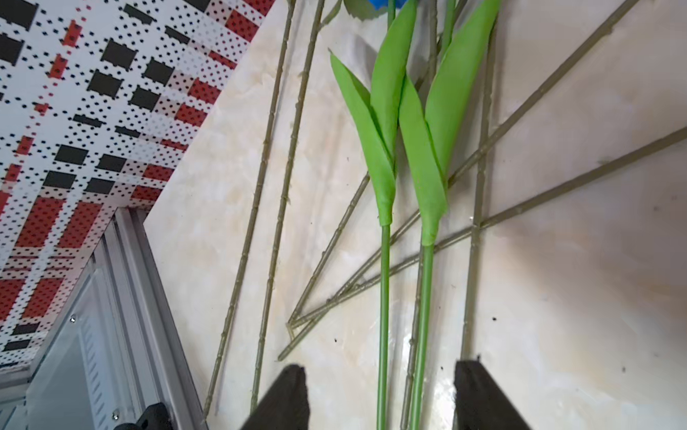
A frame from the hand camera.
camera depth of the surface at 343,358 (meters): 0.216
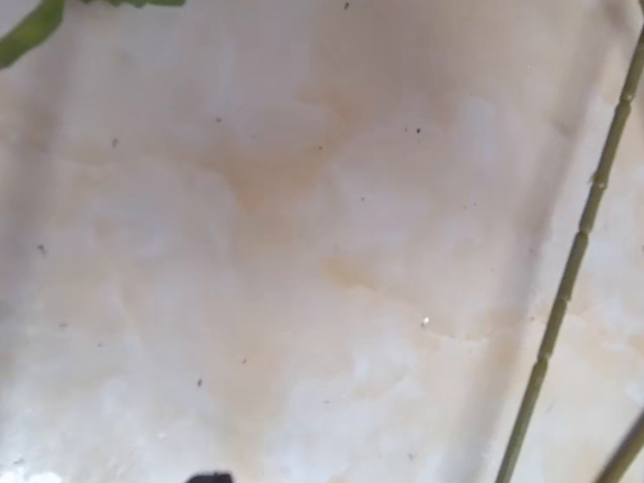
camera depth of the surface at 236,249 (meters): 0.150
